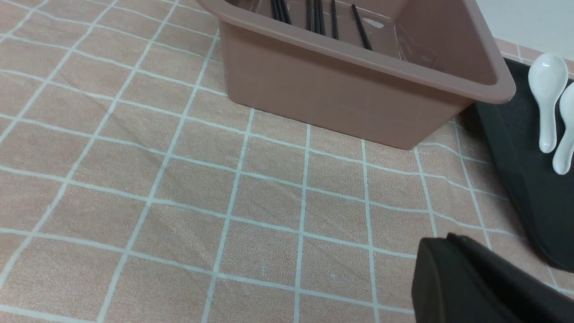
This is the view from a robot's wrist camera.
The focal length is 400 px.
Can you see the box? (yes/no)
yes

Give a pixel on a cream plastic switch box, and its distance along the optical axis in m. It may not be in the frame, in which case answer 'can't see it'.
can't see it

